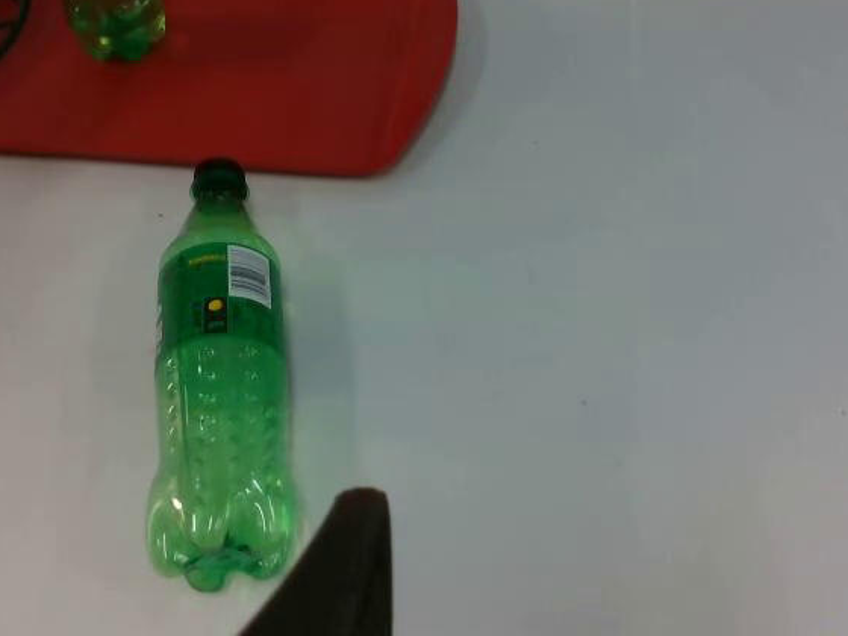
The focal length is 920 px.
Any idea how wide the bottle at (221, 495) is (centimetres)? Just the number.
5.9
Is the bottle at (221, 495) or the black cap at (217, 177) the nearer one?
bottle
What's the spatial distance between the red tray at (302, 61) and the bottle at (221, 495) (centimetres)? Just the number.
36.0
